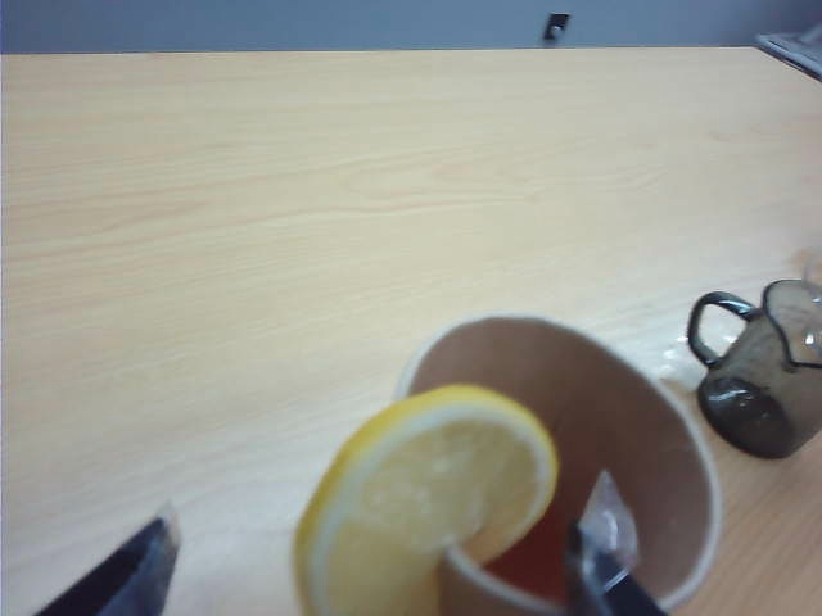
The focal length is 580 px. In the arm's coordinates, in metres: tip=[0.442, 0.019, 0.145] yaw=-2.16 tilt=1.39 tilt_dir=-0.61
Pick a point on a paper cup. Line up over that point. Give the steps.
Paper cup: at (644, 438)
Spot straight below the gripper: (363, 555)
Offset right in the image ~ 0.067 m
Offset up in the image ~ 0.045 m
Image right, in the arm's axes = (cos(yaw), sin(yaw)) = (cos(-2.16), sin(-2.16)) = (-0.556, -0.831)
Image up, in the arm's axes = (-sin(yaw), cos(yaw)) = (0.831, -0.556)
Move = offset right * image right + offset up * image up = 0.067 * (-0.556, -0.831) + 0.045 * (0.831, -0.556) = (0.000, -0.081) m
Goal = tip + move = (0.442, 0.019) + (0.000, -0.081) = (0.442, -0.062) m
Length of the move = sqrt(0.000**2 + (-0.081)**2) = 0.081 m
Lined up to begin with (within 0.02 m)? 0.081 >= 0.02, so no
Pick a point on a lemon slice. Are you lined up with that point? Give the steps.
Lemon slice: at (424, 499)
Spot straight below the gripper: (363, 555)
Offset right in the image ~ 0.010 m
Offset up in the image ~ 0.009 m
Image right, in the arm's axes = (cos(yaw), sin(yaw)) = (cos(-2.16), sin(-2.16)) = (-0.556, -0.831)
Image up, in the arm's axes = (-sin(yaw), cos(yaw)) = (0.831, -0.556)
Move = offset right * image right + offset up * image up = 0.010 * (-0.556, -0.831) + 0.009 * (0.831, -0.556) = (0.002, -0.013) m
Goal = tip + move = (0.442, 0.019) + (0.002, -0.013) = (0.444, 0.006) m
Length of the move = sqrt(0.002**2 + (-0.013)**2) = 0.013 m
Lined up (within 0.02 m)? 0.013 < 0.02, so yes
